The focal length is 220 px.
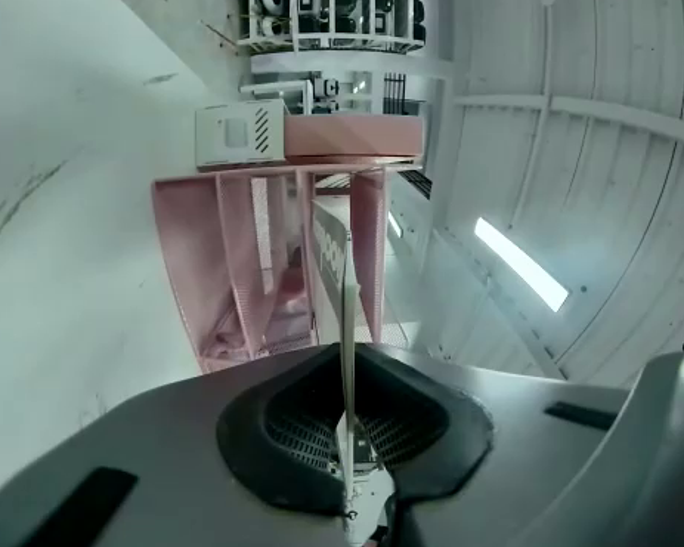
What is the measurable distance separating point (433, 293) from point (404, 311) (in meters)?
0.696

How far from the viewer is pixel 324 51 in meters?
1.857

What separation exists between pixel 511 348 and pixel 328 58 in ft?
13.355

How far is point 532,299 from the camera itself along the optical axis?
6.186 feet

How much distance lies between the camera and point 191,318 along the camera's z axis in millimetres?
268

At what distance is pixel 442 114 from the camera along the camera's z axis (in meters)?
2.467

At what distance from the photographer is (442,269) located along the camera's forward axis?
3.658 metres

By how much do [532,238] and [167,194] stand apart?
2.646 m

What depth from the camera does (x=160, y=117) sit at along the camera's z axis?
0.535ft

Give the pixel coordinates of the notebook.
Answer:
[330,249]

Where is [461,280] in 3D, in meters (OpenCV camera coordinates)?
(1.777, 0.140, 3.119)

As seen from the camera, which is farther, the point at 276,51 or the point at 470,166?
the point at 470,166

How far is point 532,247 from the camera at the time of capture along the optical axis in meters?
1.823

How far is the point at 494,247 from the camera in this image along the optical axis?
186.8 cm

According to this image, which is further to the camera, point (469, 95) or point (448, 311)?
point (448, 311)

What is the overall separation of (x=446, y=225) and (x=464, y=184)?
816mm

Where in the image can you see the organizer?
[226, 286]

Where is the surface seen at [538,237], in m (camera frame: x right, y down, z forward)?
(1.904, -0.278, 1.727)

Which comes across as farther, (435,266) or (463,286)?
(435,266)
